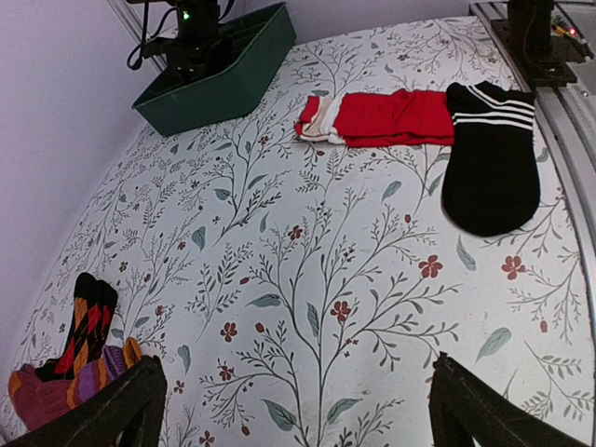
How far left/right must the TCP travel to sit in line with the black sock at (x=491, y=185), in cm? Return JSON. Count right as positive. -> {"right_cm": 15.6}
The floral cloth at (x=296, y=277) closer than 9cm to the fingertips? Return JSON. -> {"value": false}
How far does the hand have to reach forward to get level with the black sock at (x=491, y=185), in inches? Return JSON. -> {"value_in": 5.9}
